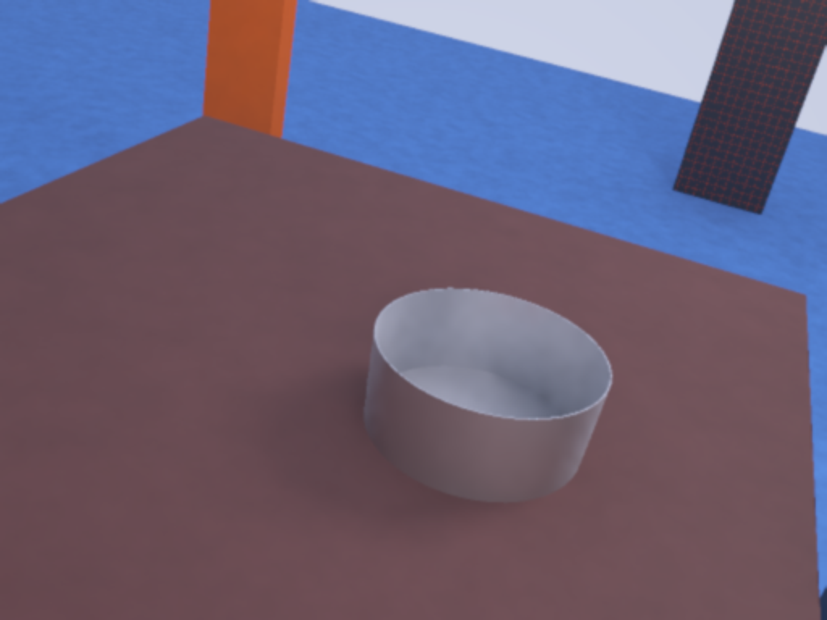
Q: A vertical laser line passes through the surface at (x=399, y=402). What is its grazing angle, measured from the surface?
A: roughly 2 degrees
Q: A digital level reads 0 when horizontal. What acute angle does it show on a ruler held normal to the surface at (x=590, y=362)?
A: roughly 2 degrees
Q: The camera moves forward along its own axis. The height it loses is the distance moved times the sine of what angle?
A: roughly 28 degrees
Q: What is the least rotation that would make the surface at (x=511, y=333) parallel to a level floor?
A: roughly 87 degrees
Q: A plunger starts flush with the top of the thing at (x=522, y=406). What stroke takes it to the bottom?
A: roughly 9 cm
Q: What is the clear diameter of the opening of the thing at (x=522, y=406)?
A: roughly 21 cm
